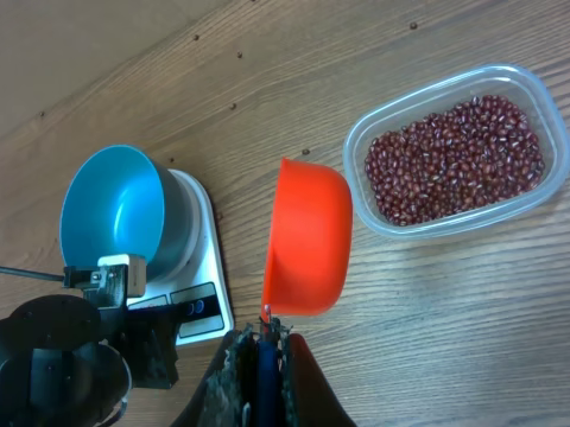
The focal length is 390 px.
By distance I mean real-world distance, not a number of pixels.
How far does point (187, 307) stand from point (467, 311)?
0.300 m

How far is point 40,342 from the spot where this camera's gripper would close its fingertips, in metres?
0.218

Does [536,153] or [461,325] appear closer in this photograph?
[536,153]

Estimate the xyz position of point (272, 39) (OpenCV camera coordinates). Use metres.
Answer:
(-0.016, -0.218, 0.481)

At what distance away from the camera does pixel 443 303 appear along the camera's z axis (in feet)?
1.156

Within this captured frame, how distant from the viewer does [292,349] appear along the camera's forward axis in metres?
0.081

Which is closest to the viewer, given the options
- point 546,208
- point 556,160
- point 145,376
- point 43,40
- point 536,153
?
point 556,160

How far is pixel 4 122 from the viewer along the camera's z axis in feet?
2.285

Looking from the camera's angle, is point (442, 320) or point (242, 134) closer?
point (442, 320)

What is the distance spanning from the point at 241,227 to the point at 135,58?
340 mm

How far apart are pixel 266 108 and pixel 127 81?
0.265m

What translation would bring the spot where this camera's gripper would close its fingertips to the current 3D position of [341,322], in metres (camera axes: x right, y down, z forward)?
(0.059, 0.075, 0.296)

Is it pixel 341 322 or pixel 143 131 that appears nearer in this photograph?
pixel 341 322

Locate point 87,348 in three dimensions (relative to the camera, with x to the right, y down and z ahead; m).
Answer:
(-0.137, 0.093, 0.263)

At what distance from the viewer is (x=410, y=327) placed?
14.23 inches

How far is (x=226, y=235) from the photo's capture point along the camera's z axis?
0.467 metres

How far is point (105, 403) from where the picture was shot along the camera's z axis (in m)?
0.304

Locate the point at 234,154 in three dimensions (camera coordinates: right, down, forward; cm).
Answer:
(-6.3, -7.3, 48.0)

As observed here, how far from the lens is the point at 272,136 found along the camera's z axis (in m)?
0.460

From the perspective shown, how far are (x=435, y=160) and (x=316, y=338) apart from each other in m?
0.211

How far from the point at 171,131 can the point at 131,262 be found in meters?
0.238

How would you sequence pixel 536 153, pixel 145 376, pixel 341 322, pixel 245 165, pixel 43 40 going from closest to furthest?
pixel 536 153
pixel 145 376
pixel 341 322
pixel 245 165
pixel 43 40

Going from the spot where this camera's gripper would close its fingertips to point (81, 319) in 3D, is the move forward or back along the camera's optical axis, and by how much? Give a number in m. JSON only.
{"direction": "forward", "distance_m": 0.175}

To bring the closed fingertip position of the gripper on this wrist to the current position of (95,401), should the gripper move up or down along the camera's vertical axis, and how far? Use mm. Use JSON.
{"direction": "down", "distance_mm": 111}

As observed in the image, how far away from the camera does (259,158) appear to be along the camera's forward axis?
1.518 feet

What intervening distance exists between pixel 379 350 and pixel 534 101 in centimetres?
24.9

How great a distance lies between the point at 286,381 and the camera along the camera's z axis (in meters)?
0.071
